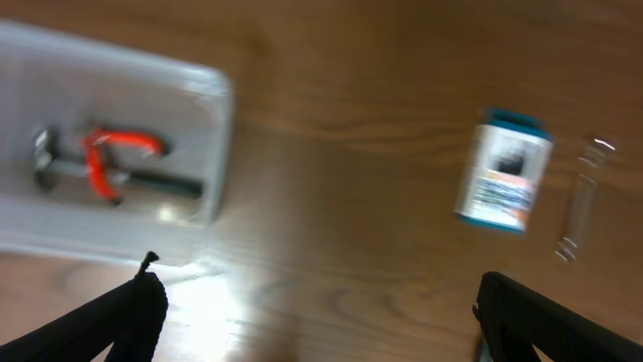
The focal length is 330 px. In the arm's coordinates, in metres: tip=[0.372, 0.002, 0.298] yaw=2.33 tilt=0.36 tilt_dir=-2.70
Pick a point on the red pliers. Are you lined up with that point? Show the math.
Red pliers: at (101, 137)
Spot straight below the gripper: (290, 187)
Error right in the image ~ -0.214 m
Error up in the image ~ 0.060 m
Image right, in the arm's axes = (cos(yaw), sin(yaw)) = (cos(2.33), sin(2.33)) = (-0.688, 0.725)
Image up, in the arm's axes = (-sin(yaw), cos(yaw)) = (-0.725, -0.688)
Move = error right * image right + error up * image up = -0.214 * (-0.688, 0.725) + 0.060 * (-0.725, -0.688) = (0.104, -0.196) m
New position = tip + move = (0.372, 0.002) + (0.104, -0.196) = (0.476, -0.194) m
Length of the move = sqrt(0.104**2 + (-0.196)**2) = 0.222 m
Lined up (within 0.02 m)? 0.222 >= 0.02, so no
